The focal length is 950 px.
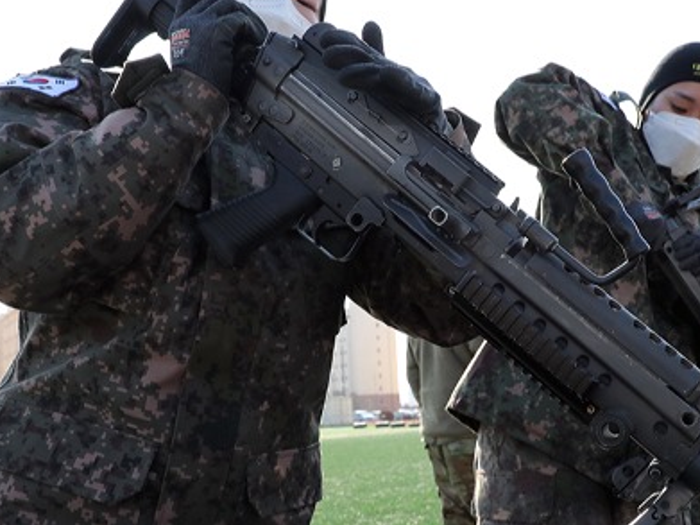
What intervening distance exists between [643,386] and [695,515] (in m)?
1.48

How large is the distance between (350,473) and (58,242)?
14.4 metres

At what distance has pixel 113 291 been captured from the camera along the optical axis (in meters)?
1.73

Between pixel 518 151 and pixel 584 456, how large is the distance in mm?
998

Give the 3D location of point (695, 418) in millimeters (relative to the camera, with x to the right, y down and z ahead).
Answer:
(598, 270, 1610)

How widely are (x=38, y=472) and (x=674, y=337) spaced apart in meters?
1.98

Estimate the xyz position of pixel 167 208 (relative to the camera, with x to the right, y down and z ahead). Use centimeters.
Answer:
(-32, -9, 169)

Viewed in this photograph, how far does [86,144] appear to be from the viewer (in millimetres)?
1639

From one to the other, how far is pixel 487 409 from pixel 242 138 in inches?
42.3

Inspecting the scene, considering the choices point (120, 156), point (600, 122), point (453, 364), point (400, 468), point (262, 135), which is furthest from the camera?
point (400, 468)

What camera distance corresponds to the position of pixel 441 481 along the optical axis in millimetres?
4956

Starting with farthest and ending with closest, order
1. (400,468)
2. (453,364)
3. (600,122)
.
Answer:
(400,468) → (453,364) → (600,122)

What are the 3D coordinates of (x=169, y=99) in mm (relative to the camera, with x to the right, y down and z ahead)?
(-312, -283, 1677)

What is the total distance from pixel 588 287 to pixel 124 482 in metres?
0.87

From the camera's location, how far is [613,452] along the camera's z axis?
8.19 feet

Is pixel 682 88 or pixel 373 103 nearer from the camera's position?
pixel 373 103

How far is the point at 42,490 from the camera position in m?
1.60

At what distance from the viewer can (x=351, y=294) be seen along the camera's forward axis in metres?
2.15

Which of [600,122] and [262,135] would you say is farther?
[600,122]

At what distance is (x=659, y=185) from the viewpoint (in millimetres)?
3131

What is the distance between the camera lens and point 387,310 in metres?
2.12

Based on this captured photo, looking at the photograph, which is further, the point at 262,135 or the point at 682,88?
the point at 682,88

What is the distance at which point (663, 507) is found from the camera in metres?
1.57
